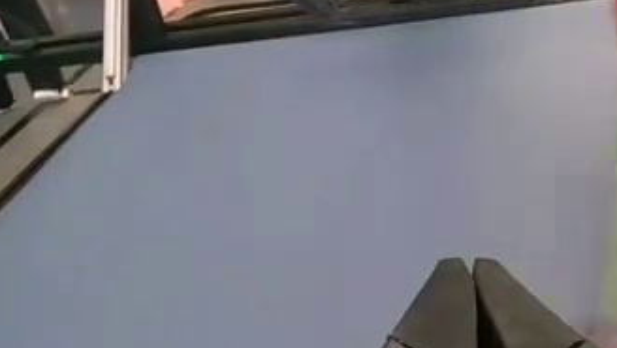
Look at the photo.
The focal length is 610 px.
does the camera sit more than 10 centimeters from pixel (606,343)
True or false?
true
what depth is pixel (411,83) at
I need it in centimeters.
57.9 centimeters
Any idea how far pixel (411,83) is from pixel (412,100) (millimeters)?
40 millimeters
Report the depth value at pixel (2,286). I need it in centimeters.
42.7 centimeters
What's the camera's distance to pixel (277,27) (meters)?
0.763 meters
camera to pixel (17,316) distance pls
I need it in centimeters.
39.3 centimeters
